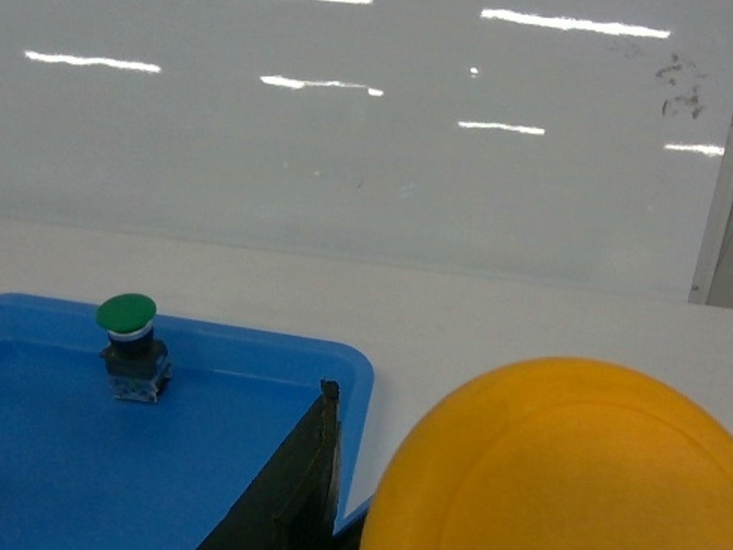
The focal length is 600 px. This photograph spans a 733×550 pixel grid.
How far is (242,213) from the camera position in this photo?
0.65 meters

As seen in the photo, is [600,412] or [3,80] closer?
[600,412]

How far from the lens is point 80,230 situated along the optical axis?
0.65 meters

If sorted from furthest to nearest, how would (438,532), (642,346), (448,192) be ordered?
(448,192) > (642,346) > (438,532)

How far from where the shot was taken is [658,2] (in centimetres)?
55.3

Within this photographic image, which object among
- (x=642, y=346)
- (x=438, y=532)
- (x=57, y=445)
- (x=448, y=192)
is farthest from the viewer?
(x=448, y=192)

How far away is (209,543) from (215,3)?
24.34 inches

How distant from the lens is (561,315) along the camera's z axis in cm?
57.0

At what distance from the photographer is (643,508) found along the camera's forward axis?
63 millimetres

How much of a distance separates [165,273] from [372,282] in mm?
199

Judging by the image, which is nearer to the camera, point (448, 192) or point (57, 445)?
point (57, 445)

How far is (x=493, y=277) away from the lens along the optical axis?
623 millimetres

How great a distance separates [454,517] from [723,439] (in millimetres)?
32

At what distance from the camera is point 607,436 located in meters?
0.07

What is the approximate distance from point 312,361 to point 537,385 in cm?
40.0

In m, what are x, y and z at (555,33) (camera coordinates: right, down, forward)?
(0.182, -0.233, 0.570)

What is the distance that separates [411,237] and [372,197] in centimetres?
5.9

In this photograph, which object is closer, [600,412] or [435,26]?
[600,412]

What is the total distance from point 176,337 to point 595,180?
42.8 cm

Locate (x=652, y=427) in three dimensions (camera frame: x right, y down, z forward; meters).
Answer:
(0.033, 0.017, 0.066)

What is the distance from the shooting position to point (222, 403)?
1.473 ft

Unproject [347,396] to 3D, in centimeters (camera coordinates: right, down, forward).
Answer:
(-1.4, 9.0, 44.1)

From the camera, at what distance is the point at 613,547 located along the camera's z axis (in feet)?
0.20
